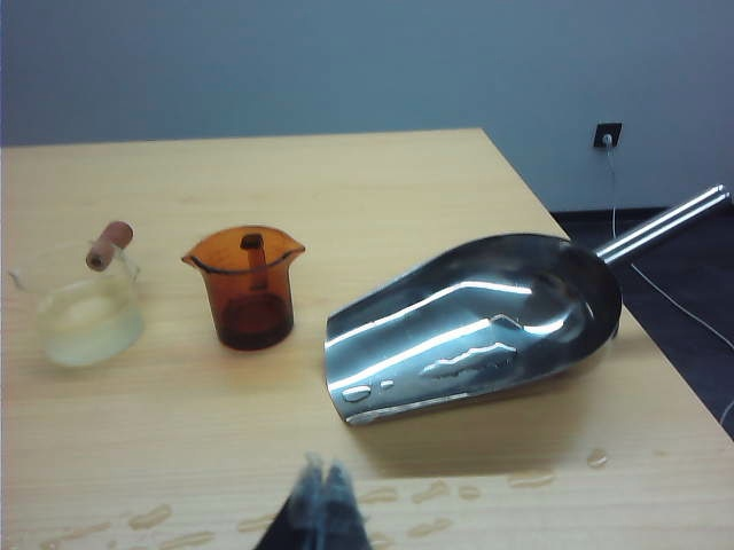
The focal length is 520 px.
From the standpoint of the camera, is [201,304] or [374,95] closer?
[201,304]

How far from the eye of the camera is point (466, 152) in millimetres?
622

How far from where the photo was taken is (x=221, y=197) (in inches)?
20.56

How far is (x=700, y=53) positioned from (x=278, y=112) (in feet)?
4.641

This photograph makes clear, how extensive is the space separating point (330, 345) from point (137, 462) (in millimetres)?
114

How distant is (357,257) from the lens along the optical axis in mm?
424

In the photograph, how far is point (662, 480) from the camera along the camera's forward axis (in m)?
0.247

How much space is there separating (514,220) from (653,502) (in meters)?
0.280

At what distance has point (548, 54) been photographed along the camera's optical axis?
5.561 feet

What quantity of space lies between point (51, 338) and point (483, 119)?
66.13 inches

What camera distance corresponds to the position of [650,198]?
6.688ft

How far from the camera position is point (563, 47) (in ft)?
5.540

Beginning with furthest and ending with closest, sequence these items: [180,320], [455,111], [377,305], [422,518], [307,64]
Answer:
[455,111] → [307,64] → [180,320] → [377,305] → [422,518]

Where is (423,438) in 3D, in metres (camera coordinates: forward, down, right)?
(0.269, 0.085, 0.026)

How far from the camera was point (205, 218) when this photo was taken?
486 millimetres

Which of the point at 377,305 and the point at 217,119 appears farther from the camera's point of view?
the point at 217,119

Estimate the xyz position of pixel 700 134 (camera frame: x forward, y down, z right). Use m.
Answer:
(1.906, -0.506, 1.189)

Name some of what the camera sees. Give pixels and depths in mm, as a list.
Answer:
- steel scoop [482,322]: 314 mm
